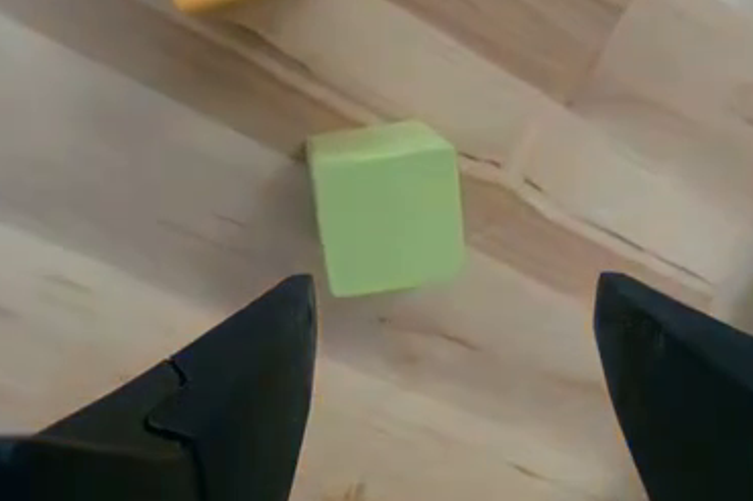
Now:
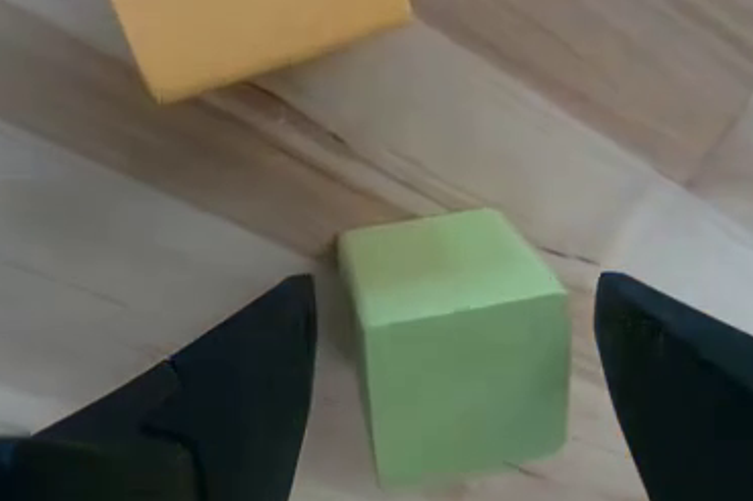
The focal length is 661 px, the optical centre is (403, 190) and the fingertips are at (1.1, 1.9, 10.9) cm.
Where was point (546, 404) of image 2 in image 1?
[446, 229]
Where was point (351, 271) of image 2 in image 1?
[312, 156]
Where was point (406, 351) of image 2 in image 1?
[345, 186]
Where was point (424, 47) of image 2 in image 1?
[358, 2]
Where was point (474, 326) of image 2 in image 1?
[391, 170]
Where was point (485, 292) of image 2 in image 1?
[399, 149]
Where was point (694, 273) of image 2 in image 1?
[584, 179]
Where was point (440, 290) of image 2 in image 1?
[370, 150]
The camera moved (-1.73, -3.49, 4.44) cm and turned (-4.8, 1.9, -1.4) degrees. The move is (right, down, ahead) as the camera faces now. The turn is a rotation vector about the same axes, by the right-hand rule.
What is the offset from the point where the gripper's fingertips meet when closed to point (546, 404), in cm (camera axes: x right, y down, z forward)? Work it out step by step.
Match in image 1: (446, 229)
Lens distortion: small
Corrected for the turn = (446, 229) rotated by (4.8, -1.9, 1.4) degrees = (424, 174)
Shift in y = 174 - 404 = -230 px
Pixels from centre = 174 - 190 = -16 px
Depth = (focal length * move down - pixels from centre * move ahead) / shift = (661 * (-3.49) - (-16) * 4.44) / (-230) = (-2306.89 - (-71.04)) / (-230) = -2235.85 / (-230) = 9.7 cm
Right of the camera = (x - centre x) * depth / focal length = (546 - 403) * 9.7 / 661 = 2.1 cm
Down from the camera = (y - centre y) * depth / focal length = (404 - 190) * 9.7 / 661 = 3.1 cm
From the fingertips = (right, down, depth) - fingertips = (2.1, 3.1, 9.7) - (1.1, 1.9, 10.9) = (1.0, 1.2, -1.2) cm
Between the fingers? yes
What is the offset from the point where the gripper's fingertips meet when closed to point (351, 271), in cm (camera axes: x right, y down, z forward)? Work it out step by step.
Match in image 1: (312, 156)
Lens distortion: small
Corrected for the turn = (312, 156) rotated by (4.8, -1.9, 1.4) degrees = (290, 97)
Shift in y = 97 - 271 = -174 px
Pixels from centre = 97 - 190 = -93 px
Depth = (focal length * move down - pixels from centre * move ahead) / shift = (661 * (-3.49) - (-93) * 4.44) / (-174) = (-2306.89 - (-412.92)) / (-174) = -1893.97 / (-174) = 10.9 cm
Right of the camera = (x - centre x) * depth / focal length = (351 - 403) * 10.9 / 661 = -0.9 cm
Down from the camera = (y - centre y) * depth / focal length = (271 - 190) * 10.9 / 661 = 1.3 cm
From the fingertips = (right, down, depth) - fingertips = (-0.9, 1.3, 10.9) - (1.1, 1.9, 10.9) = (-2.0, -0.6, 0.0) cm
Between the fingers? yes
